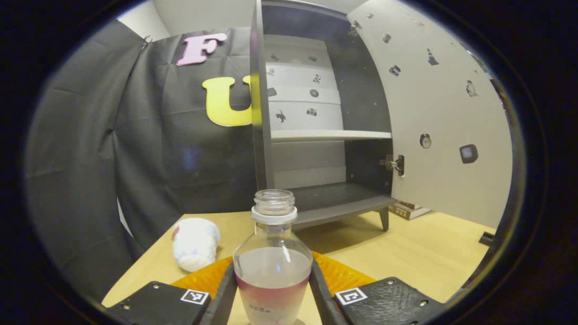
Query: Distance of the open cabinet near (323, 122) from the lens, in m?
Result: 0.65 m
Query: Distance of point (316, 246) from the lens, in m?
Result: 0.42 m
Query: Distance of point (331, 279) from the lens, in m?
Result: 0.08 m
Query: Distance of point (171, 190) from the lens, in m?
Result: 0.64 m
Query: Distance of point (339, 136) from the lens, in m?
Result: 0.37 m
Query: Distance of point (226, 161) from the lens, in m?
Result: 0.71 m
